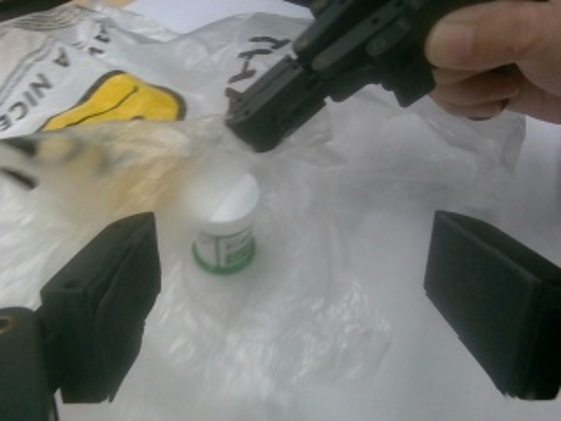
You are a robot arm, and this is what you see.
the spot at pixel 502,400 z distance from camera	20.0cm
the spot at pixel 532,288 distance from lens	6.9cm
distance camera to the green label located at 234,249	21.3cm
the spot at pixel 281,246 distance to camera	24.6cm
